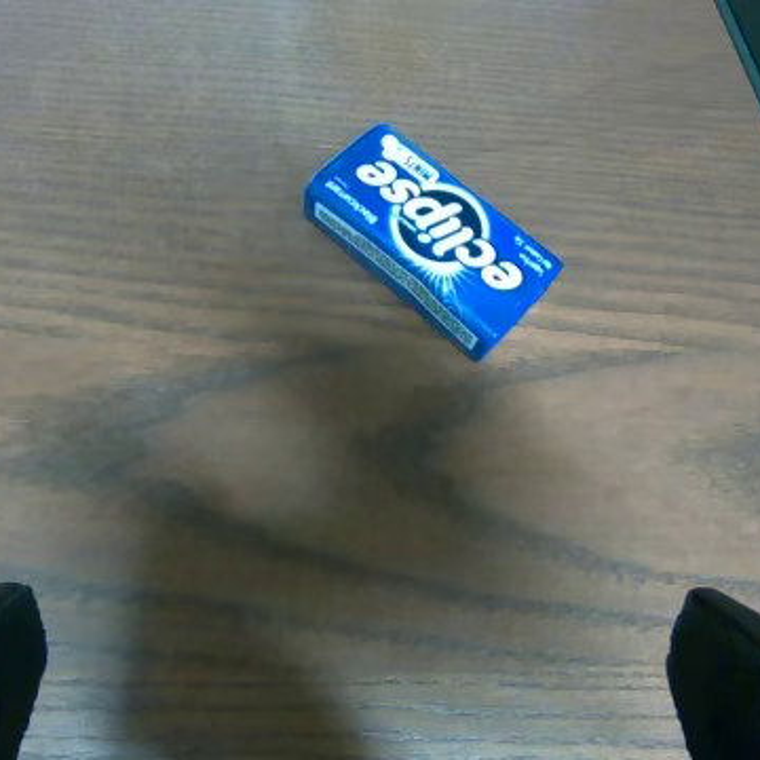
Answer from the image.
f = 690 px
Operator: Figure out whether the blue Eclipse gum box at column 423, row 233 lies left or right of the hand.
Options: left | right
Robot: right
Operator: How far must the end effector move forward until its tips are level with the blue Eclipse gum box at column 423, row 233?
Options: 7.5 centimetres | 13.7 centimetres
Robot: 13.7 centimetres
